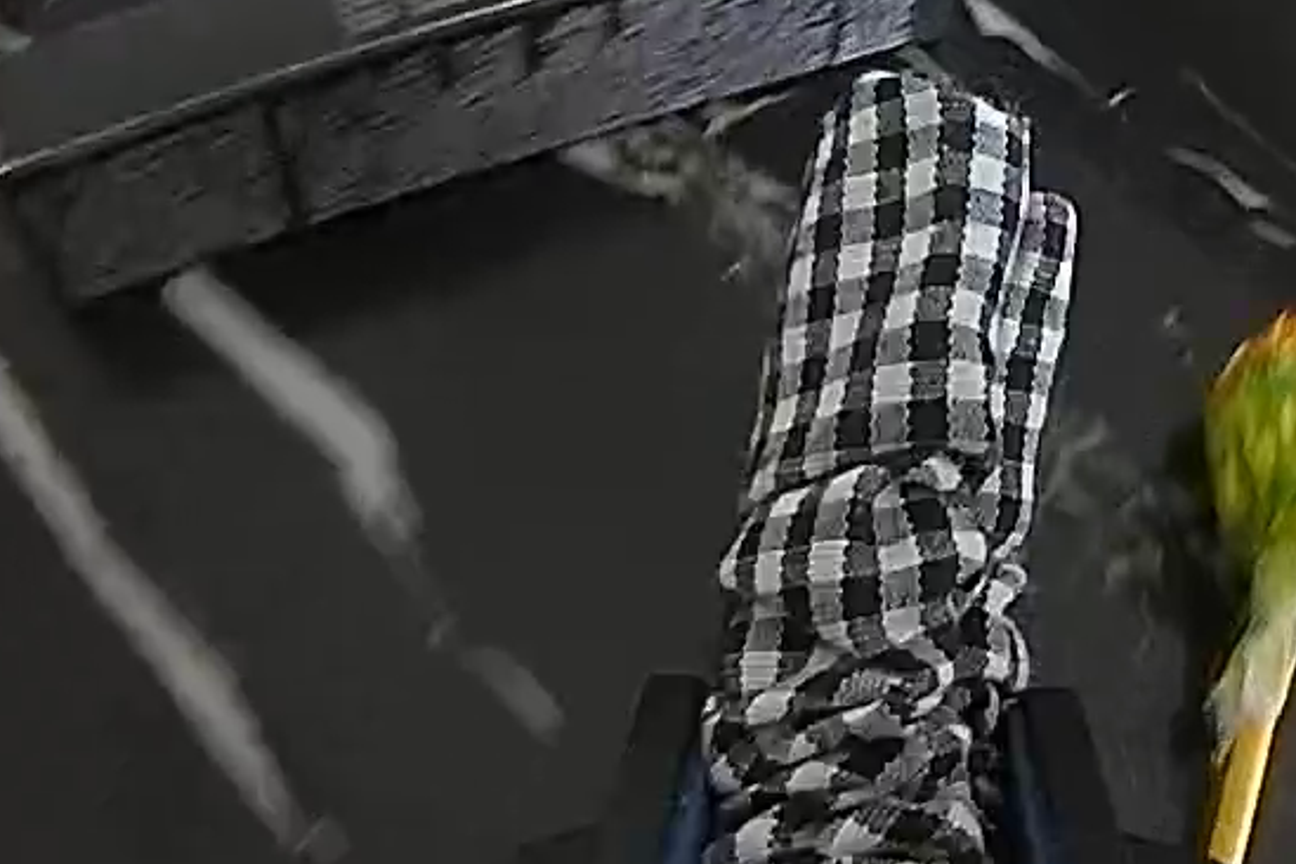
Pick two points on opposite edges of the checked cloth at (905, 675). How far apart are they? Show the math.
Physical size ≈ 2.4 cm
Endpoints: (722, 670), (1022, 679)
Apparent size = √((1022 − 722)² + (679 − 670)²) = 300 px
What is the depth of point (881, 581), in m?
0.109
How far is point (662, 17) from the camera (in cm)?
16.2
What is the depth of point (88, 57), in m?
0.139
